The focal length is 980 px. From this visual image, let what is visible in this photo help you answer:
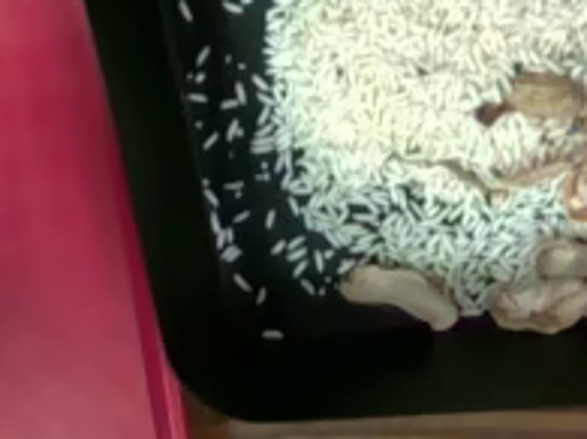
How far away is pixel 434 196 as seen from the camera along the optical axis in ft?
0.966

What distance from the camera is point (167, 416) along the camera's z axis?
1.049 feet

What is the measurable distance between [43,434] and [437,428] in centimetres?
13.4

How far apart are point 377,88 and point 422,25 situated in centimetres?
2.1

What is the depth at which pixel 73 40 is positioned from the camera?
302mm

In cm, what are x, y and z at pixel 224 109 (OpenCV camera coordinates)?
(-2.2, -3.3, 29.9)

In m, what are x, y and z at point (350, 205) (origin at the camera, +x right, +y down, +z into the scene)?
(0.015, -0.004, 0.300)

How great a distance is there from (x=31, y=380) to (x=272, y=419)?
0.323 ft

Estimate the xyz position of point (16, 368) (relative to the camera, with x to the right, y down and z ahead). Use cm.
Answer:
(-9.7, 5.3, 33.6)

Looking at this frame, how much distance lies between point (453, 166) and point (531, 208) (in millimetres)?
24

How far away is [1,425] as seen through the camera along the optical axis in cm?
34.4

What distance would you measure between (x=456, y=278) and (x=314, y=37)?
8.1cm

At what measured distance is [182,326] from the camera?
293 mm

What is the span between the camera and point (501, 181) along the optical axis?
0.951 feet

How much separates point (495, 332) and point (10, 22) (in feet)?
0.574

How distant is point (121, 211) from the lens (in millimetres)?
314

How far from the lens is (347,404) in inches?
11.36

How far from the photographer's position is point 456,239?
0.976ft
